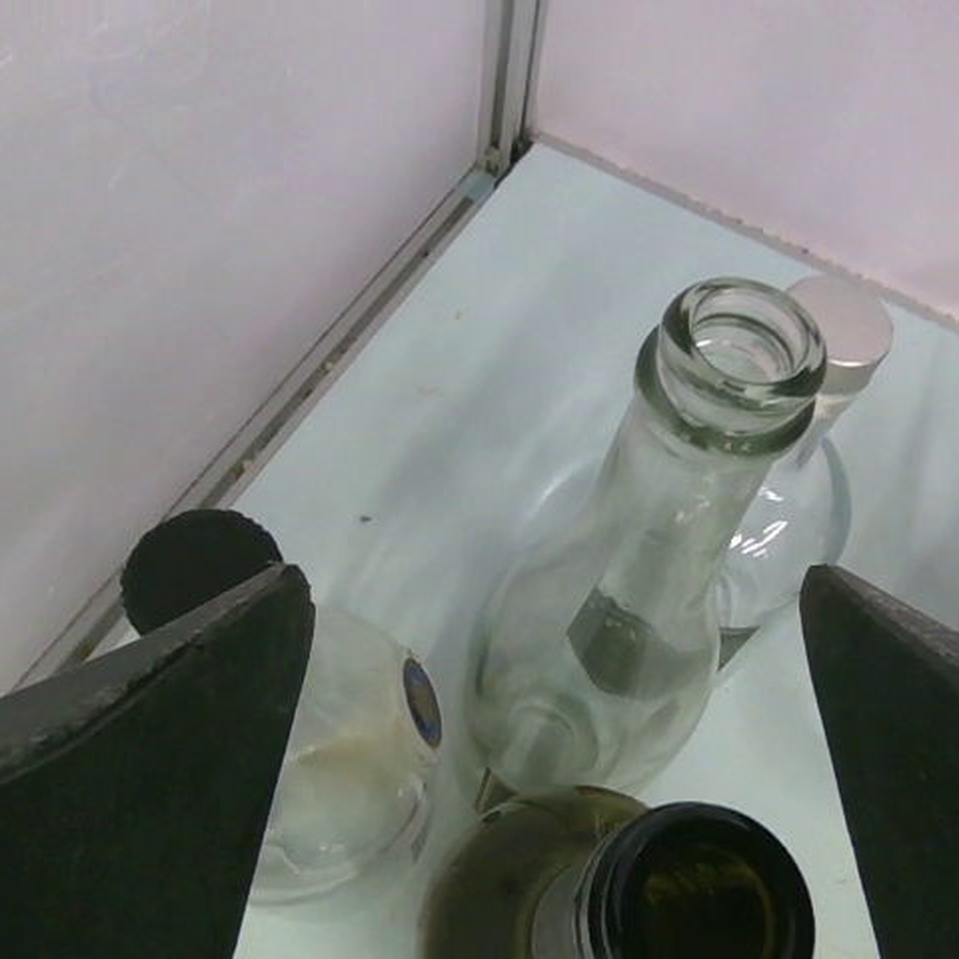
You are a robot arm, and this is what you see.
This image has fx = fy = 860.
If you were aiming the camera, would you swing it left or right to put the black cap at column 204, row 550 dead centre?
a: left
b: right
a
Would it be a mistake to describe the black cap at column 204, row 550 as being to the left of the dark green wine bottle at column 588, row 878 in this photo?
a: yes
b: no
b
